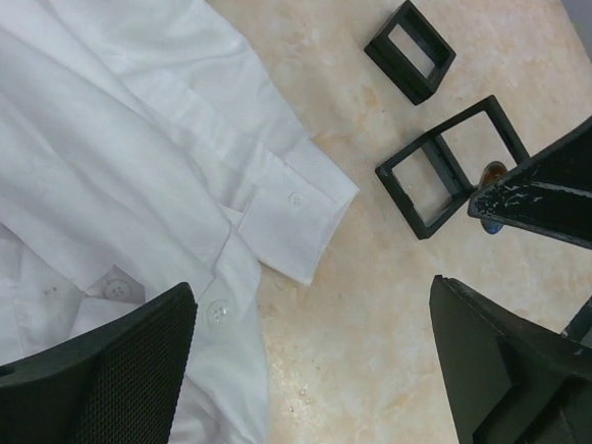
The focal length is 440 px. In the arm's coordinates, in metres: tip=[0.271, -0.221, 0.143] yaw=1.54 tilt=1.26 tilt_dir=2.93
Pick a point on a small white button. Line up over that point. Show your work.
Small white button: pixel (117, 289)
Where the gripper would land: (245, 317)
Error right in the image ≈ -0.054 m
Error up in the image ≈ 0.014 m
Image right, in the arm's axes = (cos(yaw), sin(yaw)) = (cos(1.54), sin(1.54)) = (0.031, 1.000)
Image up, in the arm's axes = (-sin(yaw), cos(yaw)) = (-1.000, 0.031)
Move = error right × image right + error up × image up = -0.054 × (0.031, 1.000) + 0.014 × (-1.000, 0.031) = (-0.016, -0.054) m
New position = tip + move = (0.271, -0.221) + (-0.016, -0.054) = (0.255, -0.275) m
Length of the move = √((-0.016)² + (-0.054)²) = 0.056 m
Lined up before the move (within 0.02 m)? 0.056 ≥ 0.02, so no
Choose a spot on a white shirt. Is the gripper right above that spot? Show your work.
White shirt: pixel (105, 167)
Where the gripper would land: (245, 317)
Error right in the image ≈ -0.070 m
Error up in the image ≈ 0.057 m
Image right, in the arm's axes = (cos(yaw), sin(yaw)) = (cos(1.54), sin(1.54)) = (0.031, 1.000)
Image up, in the arm's axes = (-sin(yaw), cos(yaw)) = (-1.000, 0.031)
Move = error right × image right + error up × image up = -0.070 × (0.031, 1.000) + 0.057 × (-1.000, 0.031) = (-0.059, -0.068) m
New position = tip + move = (0.271, -0.221) + (-0.059, -0.068) = (0.212, -0.289) m
Length of the move = √((-0.059)² + (-0.068)²) = 0.090 m
Lined up (within 0.02 m)? 0.090 ≥ 0.02, so no
